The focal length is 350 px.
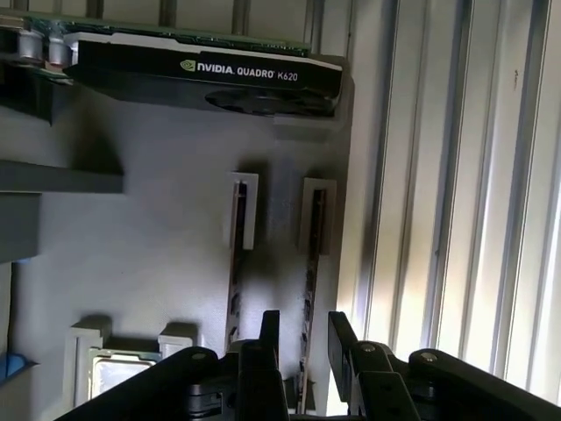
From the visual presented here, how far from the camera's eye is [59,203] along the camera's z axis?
17.9cm

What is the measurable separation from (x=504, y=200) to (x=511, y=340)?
7.8 cm

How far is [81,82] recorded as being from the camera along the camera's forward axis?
120 millimetres

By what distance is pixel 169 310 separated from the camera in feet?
0.60

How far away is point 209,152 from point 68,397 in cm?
14.5

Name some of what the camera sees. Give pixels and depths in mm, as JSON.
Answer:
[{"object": "ram", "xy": [311, 262], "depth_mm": 177}, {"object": "grey holder", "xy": [77, 361], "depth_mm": 176}, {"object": "graphics card", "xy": [206, 75], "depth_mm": 107}, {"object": "processor chip", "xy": [114, 373], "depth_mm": 174}]

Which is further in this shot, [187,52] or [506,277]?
[506,277]

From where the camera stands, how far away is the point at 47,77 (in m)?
0.16

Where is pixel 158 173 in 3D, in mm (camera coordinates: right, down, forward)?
(-64, -21, 179)

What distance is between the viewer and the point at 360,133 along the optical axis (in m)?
0.18

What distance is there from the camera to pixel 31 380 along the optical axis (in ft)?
0.60

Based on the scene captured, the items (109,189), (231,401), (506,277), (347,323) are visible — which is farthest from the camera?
(506,277)

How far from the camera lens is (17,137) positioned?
178 mm

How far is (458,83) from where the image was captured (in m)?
0.18

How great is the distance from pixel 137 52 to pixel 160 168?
81 millimetres

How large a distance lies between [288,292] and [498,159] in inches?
5.22

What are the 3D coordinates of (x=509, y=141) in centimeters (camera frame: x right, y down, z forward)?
(12.2, -3.9, 18.3)

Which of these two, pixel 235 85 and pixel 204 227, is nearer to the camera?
pixel 235 85
